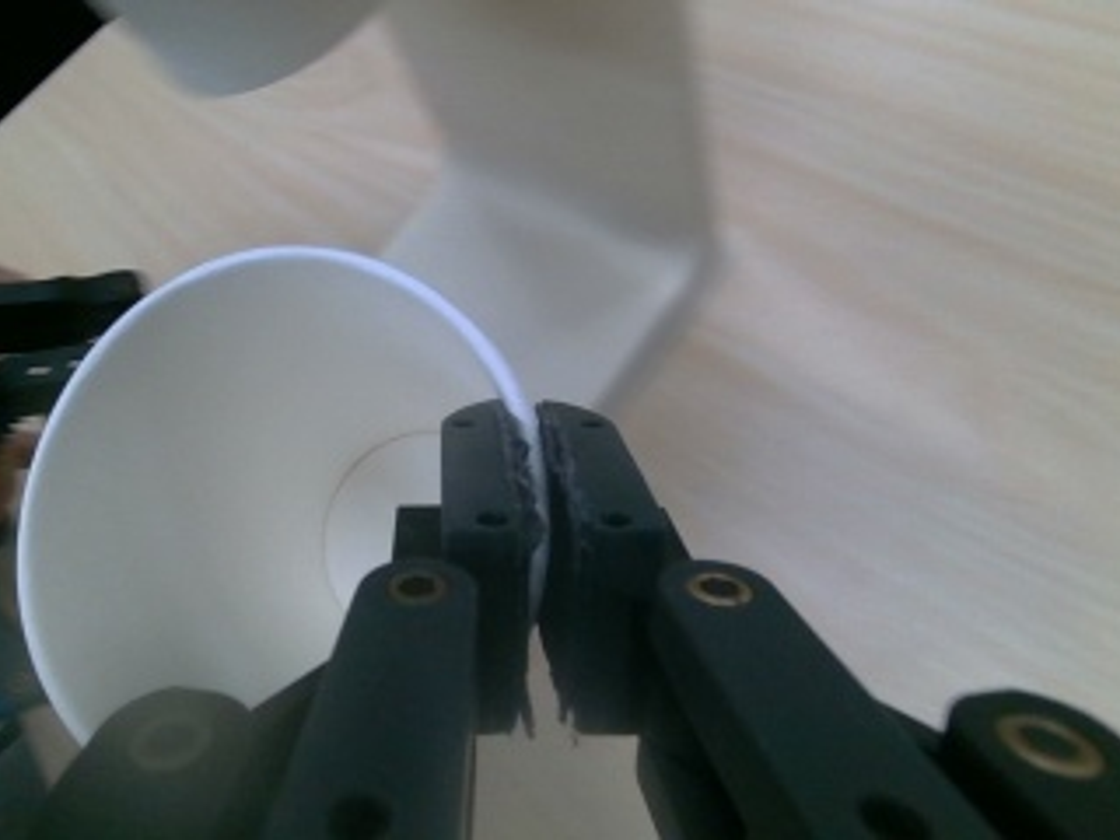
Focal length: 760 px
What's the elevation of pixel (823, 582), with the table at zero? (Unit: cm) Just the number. 0.0
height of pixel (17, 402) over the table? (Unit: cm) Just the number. 7.9
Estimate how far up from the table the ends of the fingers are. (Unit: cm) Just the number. 9.6
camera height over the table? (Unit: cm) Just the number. 19.5
